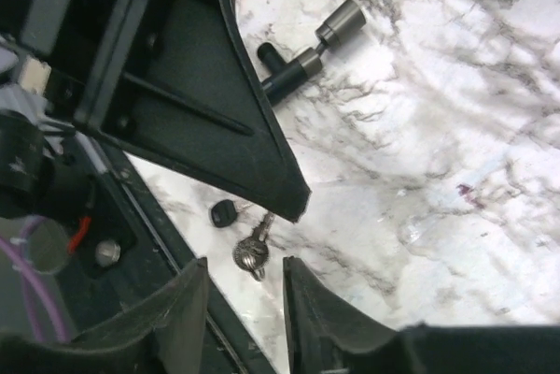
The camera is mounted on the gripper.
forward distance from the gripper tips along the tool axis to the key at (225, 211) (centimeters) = 15.3
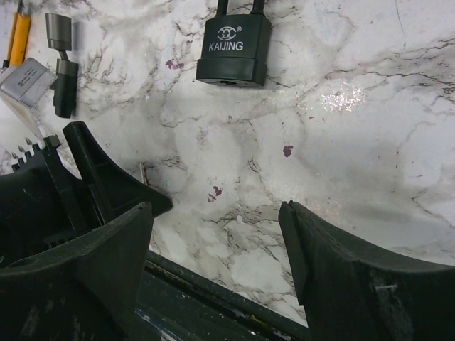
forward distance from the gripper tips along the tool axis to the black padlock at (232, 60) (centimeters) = 11.5
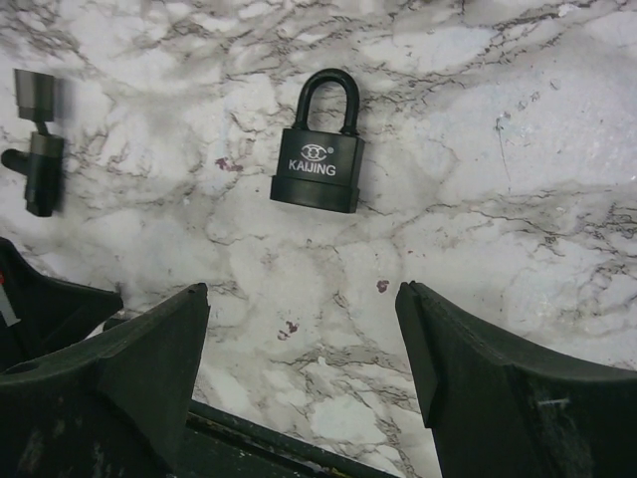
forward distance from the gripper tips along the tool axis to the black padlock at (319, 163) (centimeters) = 11.2
